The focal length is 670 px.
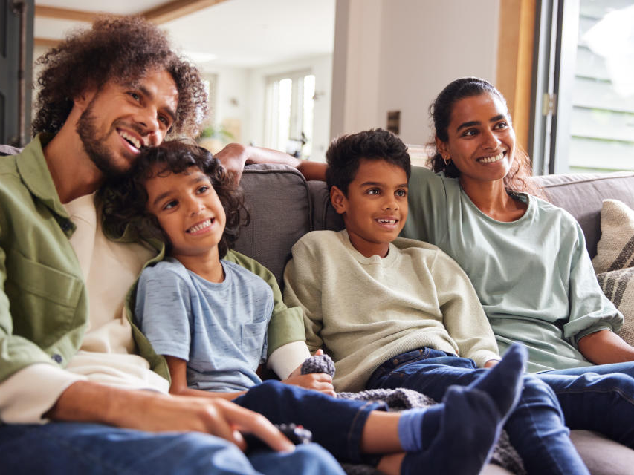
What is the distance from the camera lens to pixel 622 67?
3601 mm

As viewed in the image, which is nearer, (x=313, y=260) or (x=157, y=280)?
(x=157, y=280)

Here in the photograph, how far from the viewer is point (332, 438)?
1046 mm

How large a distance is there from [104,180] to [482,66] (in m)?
2.71

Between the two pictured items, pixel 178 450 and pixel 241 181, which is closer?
pixel 178 450

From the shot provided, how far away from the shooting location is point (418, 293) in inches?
64.7

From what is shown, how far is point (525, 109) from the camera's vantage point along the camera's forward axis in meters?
3.55

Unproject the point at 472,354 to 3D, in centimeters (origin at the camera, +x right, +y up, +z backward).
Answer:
(36, -27, -154)

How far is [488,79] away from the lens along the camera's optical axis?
3603mm

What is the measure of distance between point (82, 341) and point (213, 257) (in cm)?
34

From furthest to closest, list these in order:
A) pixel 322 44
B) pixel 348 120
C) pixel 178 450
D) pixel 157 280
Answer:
pixel 322 44, pixel 348 120, pixel 157 280, pixel 178 450

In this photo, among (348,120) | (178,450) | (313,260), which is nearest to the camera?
(178,450)

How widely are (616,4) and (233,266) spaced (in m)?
3.02

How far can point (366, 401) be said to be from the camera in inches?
45.1

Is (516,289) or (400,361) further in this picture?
(516,289)

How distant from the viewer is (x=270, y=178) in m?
1.75

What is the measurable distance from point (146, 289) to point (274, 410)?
368 mm

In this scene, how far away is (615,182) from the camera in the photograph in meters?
2.28

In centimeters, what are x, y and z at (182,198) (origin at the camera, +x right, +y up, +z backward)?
(-28, 8, -138)

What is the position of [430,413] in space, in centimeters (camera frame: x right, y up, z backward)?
(17, -26, -100)

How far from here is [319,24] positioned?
27.6 feet

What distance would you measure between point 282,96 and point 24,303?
37.0ft

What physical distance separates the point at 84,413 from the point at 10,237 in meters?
0.41
